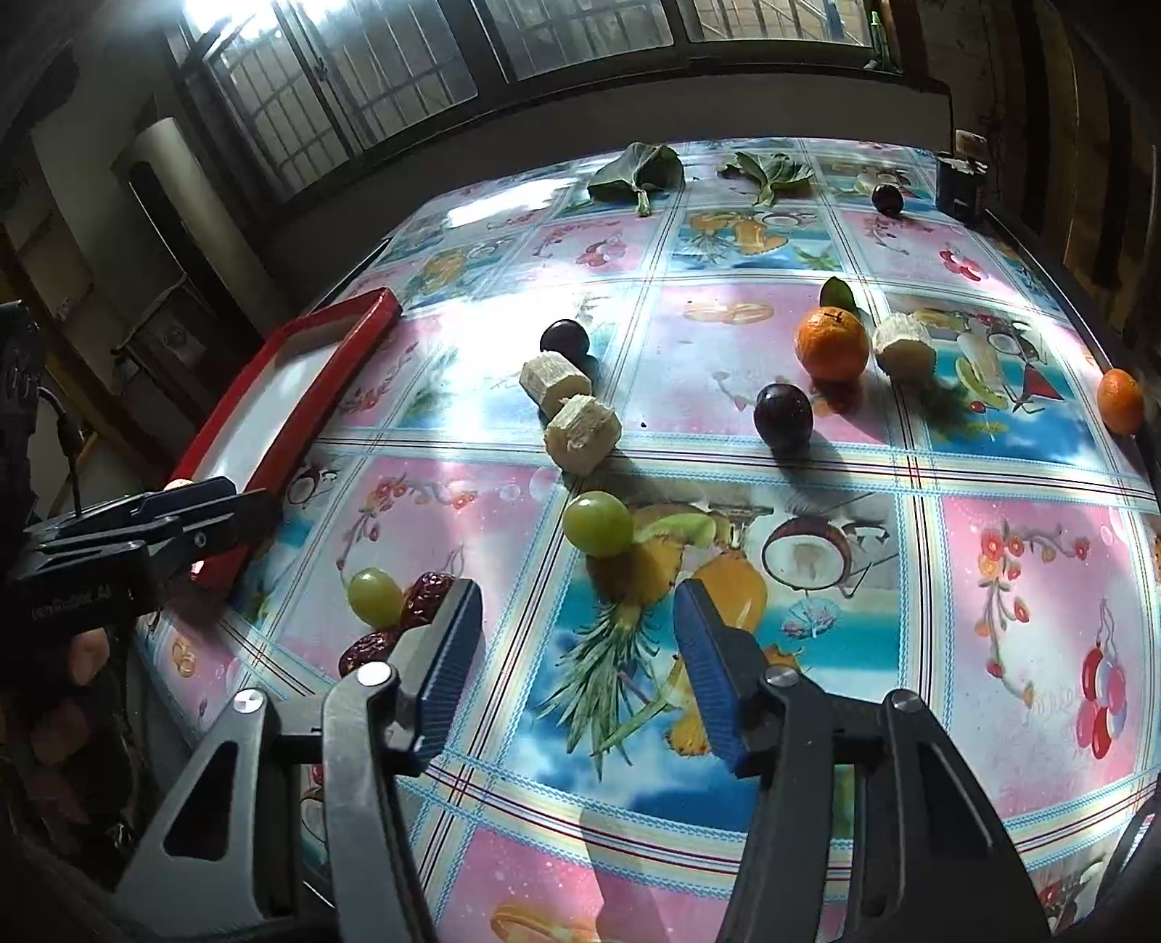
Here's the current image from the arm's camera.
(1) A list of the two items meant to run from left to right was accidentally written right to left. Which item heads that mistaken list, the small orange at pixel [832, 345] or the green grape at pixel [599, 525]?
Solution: The small orange
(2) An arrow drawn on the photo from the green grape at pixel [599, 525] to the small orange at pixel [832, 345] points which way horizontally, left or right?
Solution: Right
